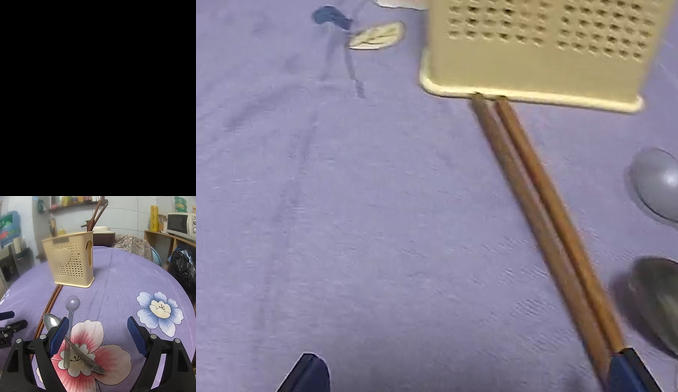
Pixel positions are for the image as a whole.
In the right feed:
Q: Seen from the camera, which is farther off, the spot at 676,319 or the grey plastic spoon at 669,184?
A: the grey plastic spoon at 669,184
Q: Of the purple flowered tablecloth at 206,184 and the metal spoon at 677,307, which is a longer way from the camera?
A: the purple flowered tablecloth
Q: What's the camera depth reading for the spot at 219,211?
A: approx. 18.7 cm
